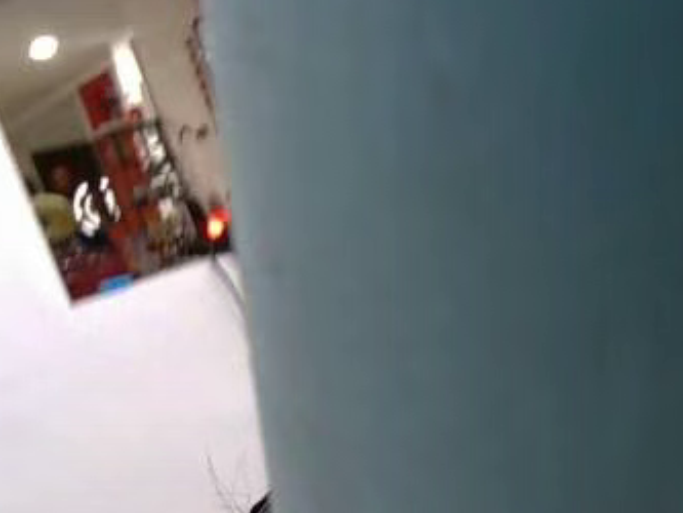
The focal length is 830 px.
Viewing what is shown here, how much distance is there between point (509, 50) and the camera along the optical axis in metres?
0.040

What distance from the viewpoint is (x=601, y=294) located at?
0.041 m

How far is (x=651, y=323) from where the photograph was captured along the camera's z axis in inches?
1.59

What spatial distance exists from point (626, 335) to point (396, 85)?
0.057ft

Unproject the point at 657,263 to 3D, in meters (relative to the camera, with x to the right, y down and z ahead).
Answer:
(0.016, 0.000, 0.039)

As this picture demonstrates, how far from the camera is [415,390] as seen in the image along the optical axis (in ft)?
0.155

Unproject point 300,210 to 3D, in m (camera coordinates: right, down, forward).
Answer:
(-0.002, -0.003, 0.050)

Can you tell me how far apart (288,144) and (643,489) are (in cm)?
2.8

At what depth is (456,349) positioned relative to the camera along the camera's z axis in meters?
0.045

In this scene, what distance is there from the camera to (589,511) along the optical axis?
0.045 metres

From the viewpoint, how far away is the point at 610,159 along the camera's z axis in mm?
39

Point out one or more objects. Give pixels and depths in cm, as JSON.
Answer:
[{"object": "leg", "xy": [626, 337], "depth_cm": 4.1}]

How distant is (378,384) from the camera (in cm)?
4.9
